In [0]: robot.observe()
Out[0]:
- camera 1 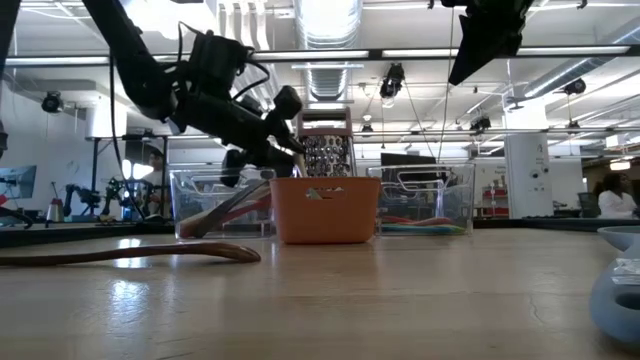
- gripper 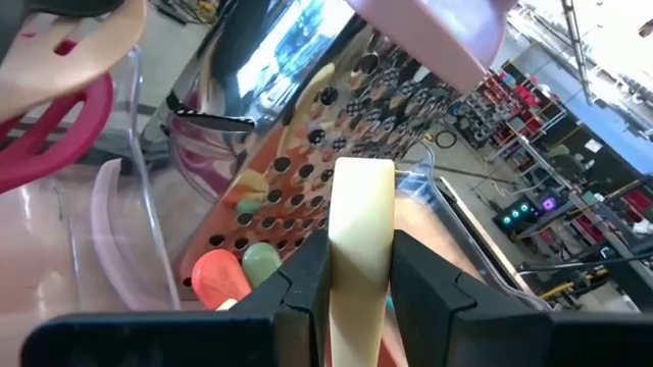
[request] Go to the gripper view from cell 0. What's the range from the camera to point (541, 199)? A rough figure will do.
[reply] 3664 mm
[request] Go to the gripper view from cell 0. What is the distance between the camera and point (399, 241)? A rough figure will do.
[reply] 96 mm
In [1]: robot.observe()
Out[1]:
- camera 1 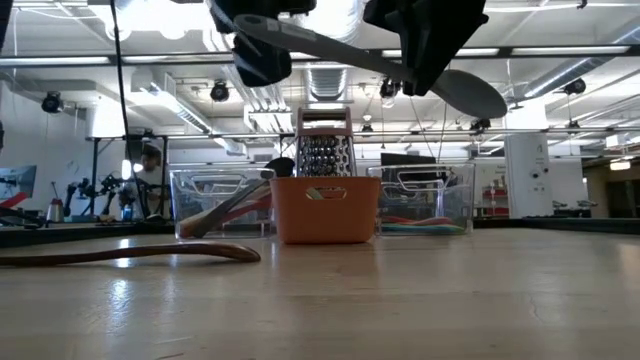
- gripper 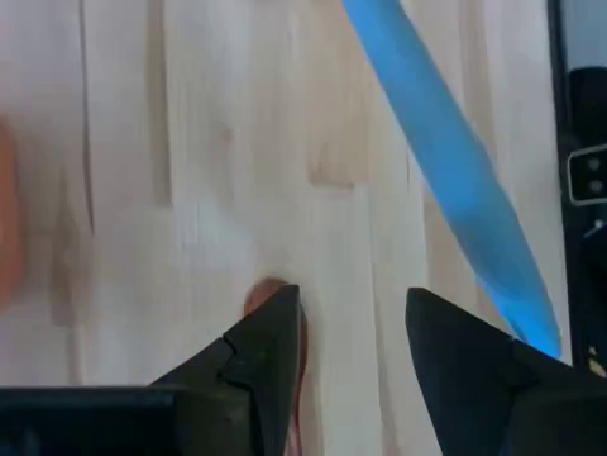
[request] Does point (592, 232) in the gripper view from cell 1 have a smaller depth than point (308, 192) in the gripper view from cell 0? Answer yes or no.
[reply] no
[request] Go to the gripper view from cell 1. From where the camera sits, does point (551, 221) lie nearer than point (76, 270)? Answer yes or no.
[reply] no
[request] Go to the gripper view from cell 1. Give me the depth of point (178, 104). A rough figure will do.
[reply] 255 mm
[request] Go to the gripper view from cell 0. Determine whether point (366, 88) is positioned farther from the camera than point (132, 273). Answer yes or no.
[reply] no
